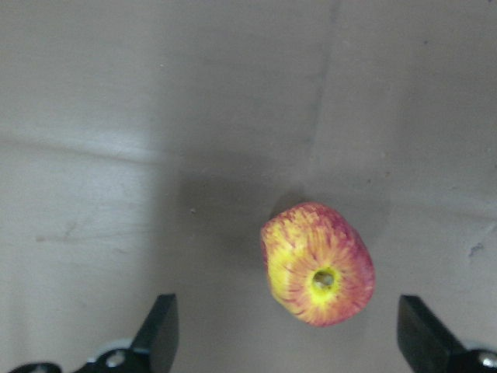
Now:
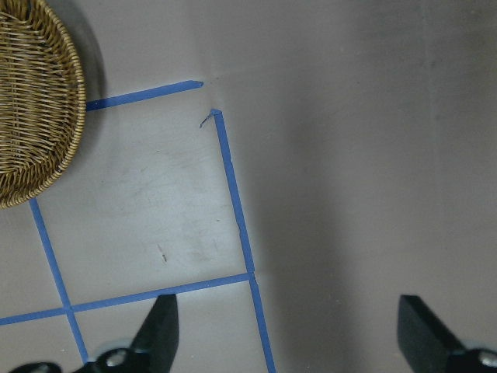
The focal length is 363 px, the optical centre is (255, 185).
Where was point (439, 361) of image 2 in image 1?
on the gripper
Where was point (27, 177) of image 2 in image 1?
out of view
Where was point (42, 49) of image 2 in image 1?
out of view
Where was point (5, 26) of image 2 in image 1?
out of view
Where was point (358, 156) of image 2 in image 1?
hidden
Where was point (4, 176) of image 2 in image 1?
out of view
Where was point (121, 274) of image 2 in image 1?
out of view
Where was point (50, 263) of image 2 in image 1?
out of view
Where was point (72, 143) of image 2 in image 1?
out of view
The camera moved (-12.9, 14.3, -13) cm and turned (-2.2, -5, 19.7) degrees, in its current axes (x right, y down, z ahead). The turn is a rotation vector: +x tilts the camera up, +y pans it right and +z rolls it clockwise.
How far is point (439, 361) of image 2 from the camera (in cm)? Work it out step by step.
Match in image 1: it moves with the camera, so can't triangulate
Depth ≈ 9.9 cm
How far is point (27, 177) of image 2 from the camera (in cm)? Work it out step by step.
Match in image 1: out of view, so can't triangulate
Depth ≈ 40.3 cm
